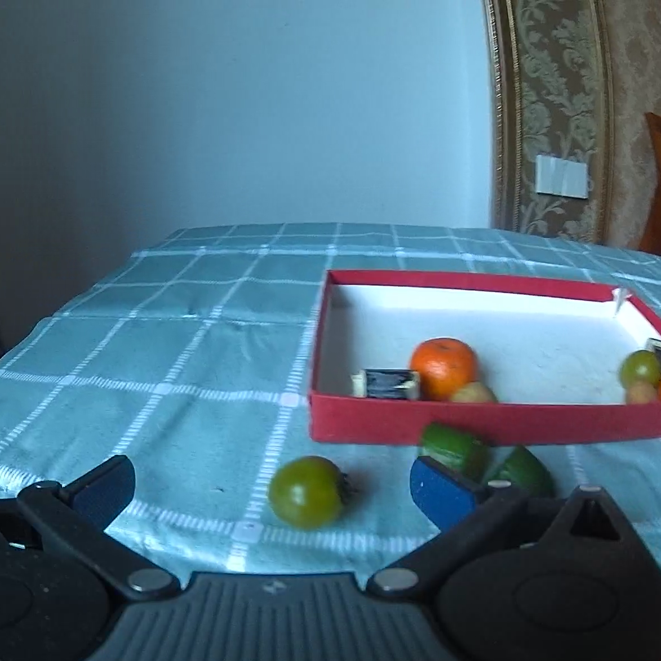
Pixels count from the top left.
In the camera image, the green tomato located at (309, 489) is present on which side of the large orange located at (443, 362): left or right?
left

Is pulling the green tomato located at (309, 489) to the left in the photo a way to move it away from the large orange located at (443, 362)?
yes

